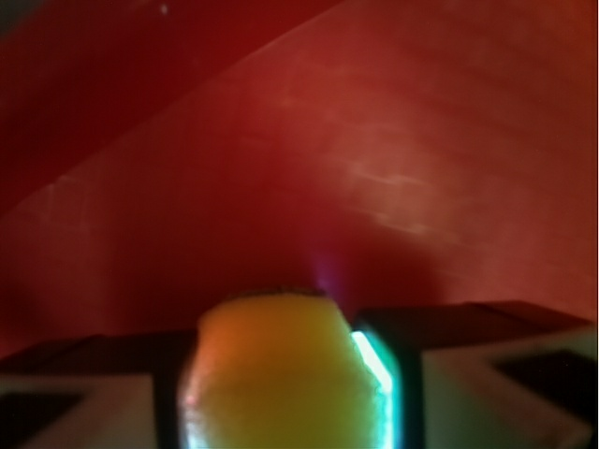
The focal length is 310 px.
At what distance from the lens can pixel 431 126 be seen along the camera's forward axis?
7.5 cm

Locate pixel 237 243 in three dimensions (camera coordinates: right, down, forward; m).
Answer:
(-0.012, 0.004, 0.077)

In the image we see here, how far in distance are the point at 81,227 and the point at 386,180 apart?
75 millimetres

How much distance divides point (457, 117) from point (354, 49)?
31 mm

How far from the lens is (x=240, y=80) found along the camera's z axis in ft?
0.228

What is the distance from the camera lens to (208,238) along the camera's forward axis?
0.076m

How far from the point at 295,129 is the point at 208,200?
0.027m

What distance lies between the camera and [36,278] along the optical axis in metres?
0.074

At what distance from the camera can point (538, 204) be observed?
82mm

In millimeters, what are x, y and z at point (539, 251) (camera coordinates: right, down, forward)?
(74, 6, 85)

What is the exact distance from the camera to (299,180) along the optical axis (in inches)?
2.94

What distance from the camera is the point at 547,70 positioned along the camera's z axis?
0.075 meters

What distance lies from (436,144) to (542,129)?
0.107 feet

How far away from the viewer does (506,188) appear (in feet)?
0.262

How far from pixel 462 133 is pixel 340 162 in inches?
1.29

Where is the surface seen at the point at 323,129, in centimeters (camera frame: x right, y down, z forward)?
(0.9, -2.4, 7.3)

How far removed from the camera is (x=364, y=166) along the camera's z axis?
7.5 centimetres
